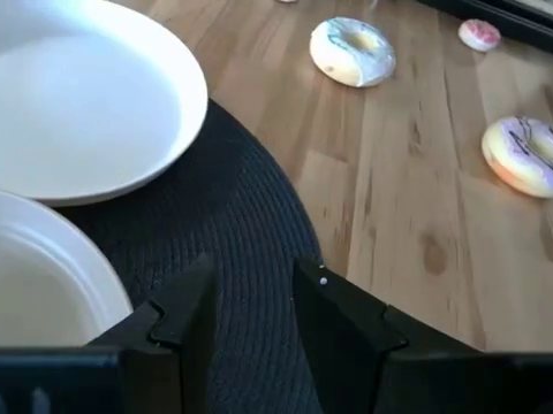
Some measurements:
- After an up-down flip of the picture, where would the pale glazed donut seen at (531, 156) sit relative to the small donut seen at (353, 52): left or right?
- Right.
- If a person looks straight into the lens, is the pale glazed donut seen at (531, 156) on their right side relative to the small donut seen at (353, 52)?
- No.
